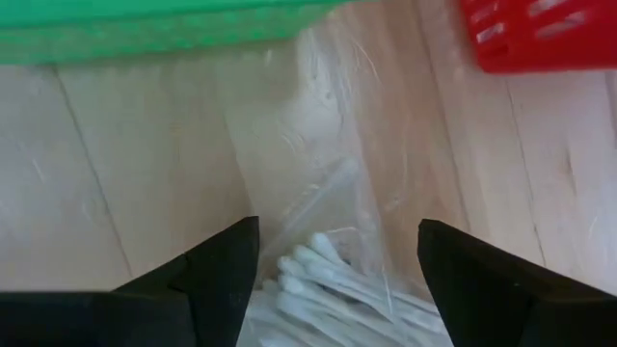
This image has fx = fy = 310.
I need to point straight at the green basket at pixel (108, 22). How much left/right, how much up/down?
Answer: Approximately 4.6 cm to the left and 6.2 cm up.
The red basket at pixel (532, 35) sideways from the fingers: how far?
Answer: Something like 5.7 cm to the right.
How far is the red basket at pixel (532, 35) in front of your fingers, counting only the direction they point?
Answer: 0.7 cm in the pointing direction.
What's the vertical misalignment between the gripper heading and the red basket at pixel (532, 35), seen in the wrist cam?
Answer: Jog 6.2 cm up.
